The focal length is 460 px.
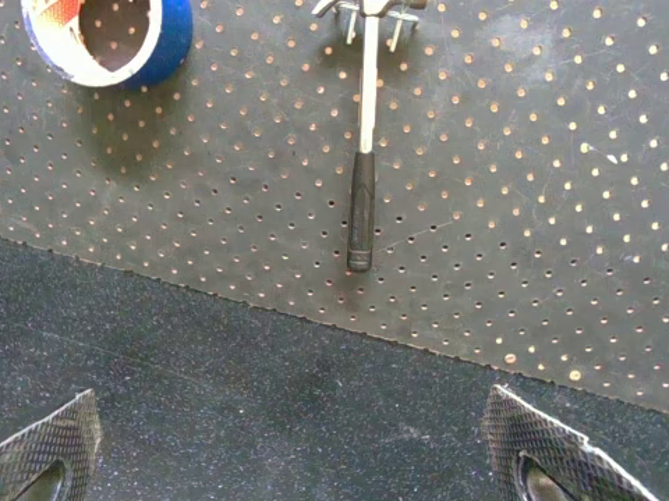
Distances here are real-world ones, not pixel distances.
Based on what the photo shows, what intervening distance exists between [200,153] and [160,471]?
224mm

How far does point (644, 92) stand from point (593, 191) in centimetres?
6.5

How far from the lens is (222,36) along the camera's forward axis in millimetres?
313

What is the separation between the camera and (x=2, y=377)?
255mm

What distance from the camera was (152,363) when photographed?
11.61 inches

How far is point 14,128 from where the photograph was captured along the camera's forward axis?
1.159ft

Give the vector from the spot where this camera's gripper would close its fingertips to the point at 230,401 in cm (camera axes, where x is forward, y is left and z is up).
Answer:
(18.4, 5.7, -6.4)

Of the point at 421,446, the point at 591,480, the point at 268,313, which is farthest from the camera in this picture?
the point at 268,313

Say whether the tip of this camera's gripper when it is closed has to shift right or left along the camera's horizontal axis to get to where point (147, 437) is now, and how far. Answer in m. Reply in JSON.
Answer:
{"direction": "left", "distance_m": 0.097}

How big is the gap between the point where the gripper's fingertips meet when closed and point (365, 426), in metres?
0.208

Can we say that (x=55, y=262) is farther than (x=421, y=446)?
Yes

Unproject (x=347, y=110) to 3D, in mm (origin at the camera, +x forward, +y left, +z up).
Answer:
(324, -9, 98)

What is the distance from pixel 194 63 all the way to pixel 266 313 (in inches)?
7.83

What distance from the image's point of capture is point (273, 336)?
1.139 ft

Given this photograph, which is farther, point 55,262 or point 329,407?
point 55,262

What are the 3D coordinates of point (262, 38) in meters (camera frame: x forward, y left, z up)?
(0.311, 0.050, 0.146)

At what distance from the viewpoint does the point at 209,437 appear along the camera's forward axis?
10.06 inches

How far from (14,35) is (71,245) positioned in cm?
17.2

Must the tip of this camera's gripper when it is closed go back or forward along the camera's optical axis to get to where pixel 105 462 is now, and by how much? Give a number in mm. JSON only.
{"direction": "forward", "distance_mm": 129}

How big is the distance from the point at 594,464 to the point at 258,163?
306mm

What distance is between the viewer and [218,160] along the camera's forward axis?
348mm

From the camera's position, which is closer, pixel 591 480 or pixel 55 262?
pixel 591 480

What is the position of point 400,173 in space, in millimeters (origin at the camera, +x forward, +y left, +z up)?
(336, -47, 56)

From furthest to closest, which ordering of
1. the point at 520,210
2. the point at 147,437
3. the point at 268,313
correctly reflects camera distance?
the point at 268,313, the point at 520,210, the point at 147,437

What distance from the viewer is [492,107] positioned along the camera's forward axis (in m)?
0.312

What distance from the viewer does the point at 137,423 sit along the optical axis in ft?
0.831

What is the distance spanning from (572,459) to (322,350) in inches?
10.93
